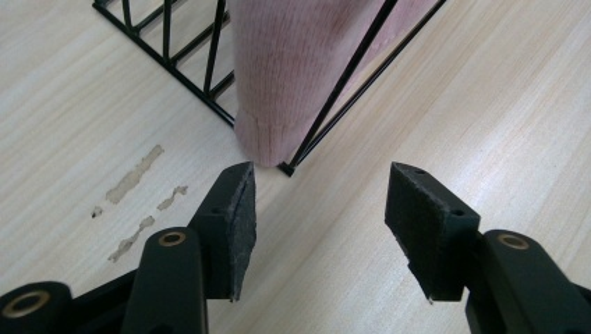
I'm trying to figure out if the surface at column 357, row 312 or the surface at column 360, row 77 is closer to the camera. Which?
The surface at column 357, row 312
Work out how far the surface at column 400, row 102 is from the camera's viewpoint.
Approximately 18.3 centimetres
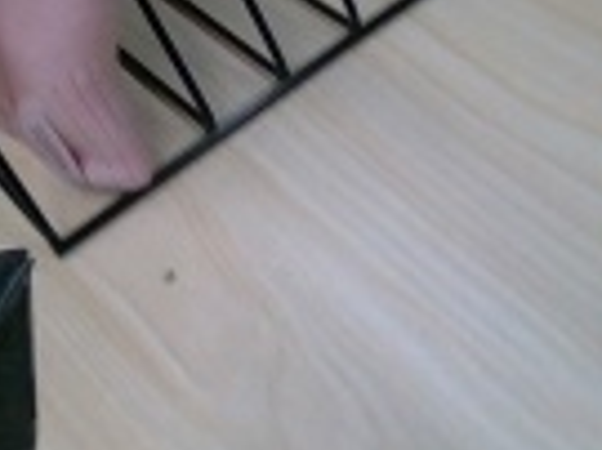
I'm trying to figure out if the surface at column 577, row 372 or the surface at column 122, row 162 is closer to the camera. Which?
The surface at column 577, row 372
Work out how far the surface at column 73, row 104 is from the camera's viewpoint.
Approximately 28.4 centimetres
